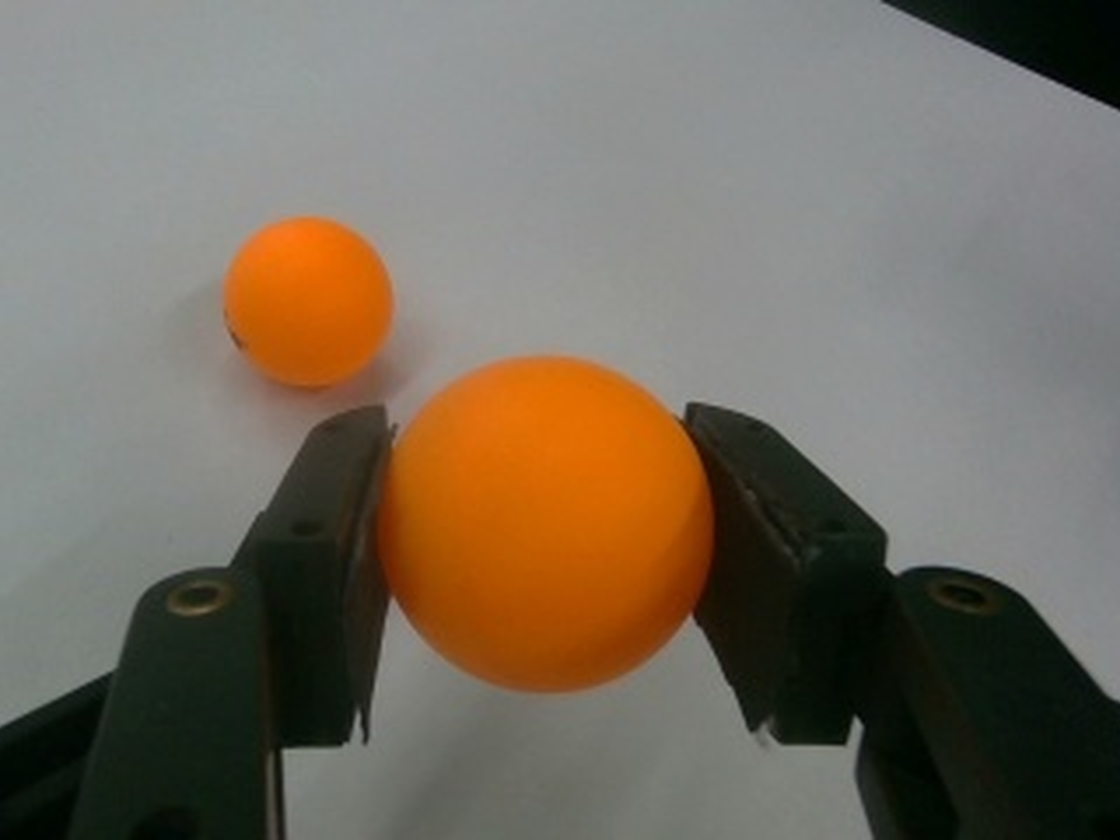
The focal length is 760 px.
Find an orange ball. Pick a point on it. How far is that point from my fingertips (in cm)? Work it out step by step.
Where the fingertips would meet: at (527, 470), depth ~ 11.4 cm
Orange ball: at (547, 512), depth ~ 6.8 cm
Ahead = object depth - fingertip depth = 6.8 - 11.4 = -4.6 cm
Right of the fingertips ~ -0.2 cm
Down from the fingertips ~ 0.1 cm
Straight-line distance = sqrt(ahead**2 + right**2 + down**2) = sqrt((-4.6)**2 + (-0.2)**2 + 0.1**2) = 4.6 cm
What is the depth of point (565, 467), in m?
0.068
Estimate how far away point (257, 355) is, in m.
0.173
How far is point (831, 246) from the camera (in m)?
0.261
